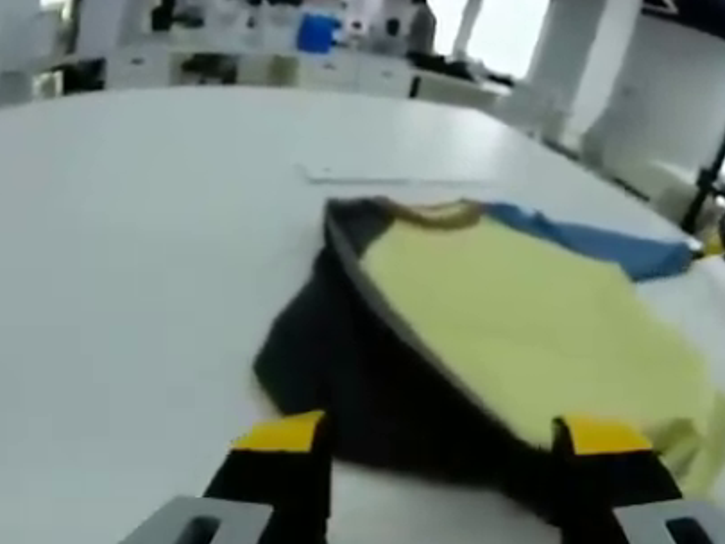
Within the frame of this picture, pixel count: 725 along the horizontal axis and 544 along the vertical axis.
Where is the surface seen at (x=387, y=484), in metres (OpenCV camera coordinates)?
(0.008, 0.099, 0.159)

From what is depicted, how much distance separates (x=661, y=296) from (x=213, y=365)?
0.457 m

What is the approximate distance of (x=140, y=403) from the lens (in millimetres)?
168

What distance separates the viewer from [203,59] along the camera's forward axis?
388.8 cm

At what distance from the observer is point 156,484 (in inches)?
5.36

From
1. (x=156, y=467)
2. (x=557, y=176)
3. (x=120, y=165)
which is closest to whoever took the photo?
(x=156, y=467)

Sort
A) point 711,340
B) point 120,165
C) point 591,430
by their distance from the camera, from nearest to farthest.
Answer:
1. point 591,430
2. point 711,340
3. point 120,165

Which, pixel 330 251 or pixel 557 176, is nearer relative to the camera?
pixel 330 251

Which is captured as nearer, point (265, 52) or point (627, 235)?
point (627, 235)

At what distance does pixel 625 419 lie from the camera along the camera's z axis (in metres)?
0.160

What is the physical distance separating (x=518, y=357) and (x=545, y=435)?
7.7 centimetres

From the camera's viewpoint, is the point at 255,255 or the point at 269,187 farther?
the point at 269,187

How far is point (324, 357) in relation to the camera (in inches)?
8.24

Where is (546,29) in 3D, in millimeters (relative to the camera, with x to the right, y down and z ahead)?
(2089, -2975, 3522)

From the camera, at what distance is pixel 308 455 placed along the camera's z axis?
9.1 cm

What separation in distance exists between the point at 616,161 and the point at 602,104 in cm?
78.0

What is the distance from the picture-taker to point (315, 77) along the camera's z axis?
205.4 cm

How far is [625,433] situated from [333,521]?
0.403 feet

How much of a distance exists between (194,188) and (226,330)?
0.685 feet

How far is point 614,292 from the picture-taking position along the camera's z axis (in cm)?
31.4

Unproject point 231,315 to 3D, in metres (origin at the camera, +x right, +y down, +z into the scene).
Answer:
(-0.085, 0.028, 0.235)

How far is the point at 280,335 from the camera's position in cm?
21.4

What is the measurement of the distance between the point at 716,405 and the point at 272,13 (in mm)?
2530
